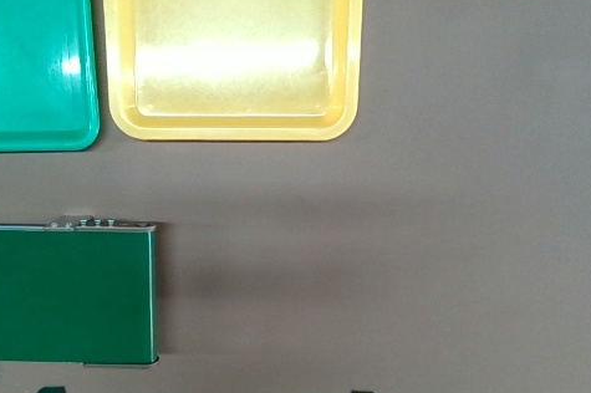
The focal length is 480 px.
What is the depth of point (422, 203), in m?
0.56
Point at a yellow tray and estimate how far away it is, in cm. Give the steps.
Pixel: (234, 20)
Endpoints: (107, 33), (360, 33)
Span in the image = 360 − 107 = 253 px
Physical span ≈ 26.2 cm
Depth = focal length × physical span ÷ span in the image = 480 × 26.2 ÷ 253 = 49.7 cm
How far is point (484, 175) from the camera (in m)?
0.56
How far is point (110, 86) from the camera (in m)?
0.51
